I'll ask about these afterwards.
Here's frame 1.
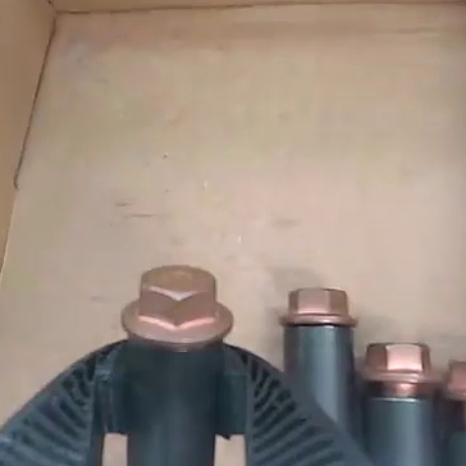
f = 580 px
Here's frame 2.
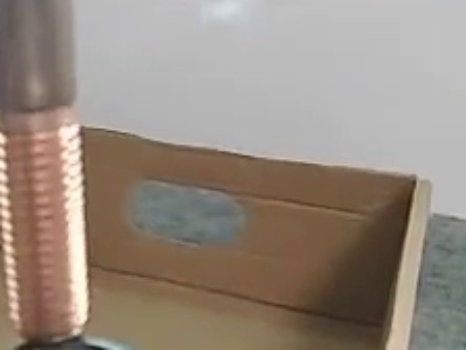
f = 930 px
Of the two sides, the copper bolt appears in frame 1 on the right.
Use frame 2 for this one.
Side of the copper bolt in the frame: left.
